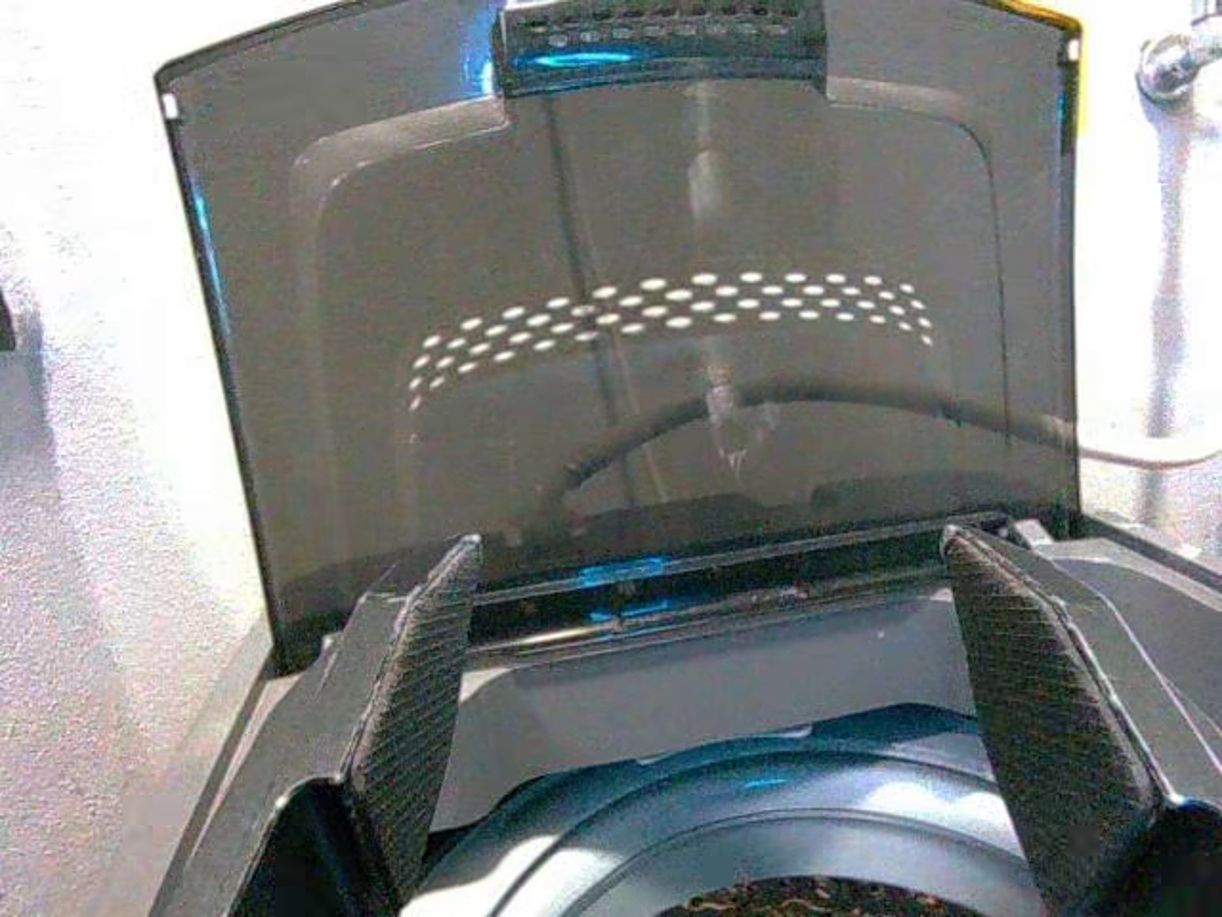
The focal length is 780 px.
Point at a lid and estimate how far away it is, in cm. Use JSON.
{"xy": [596, 285], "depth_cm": 38.0}
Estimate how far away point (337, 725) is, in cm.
7.3
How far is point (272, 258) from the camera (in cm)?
35.8
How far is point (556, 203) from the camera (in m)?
0.368
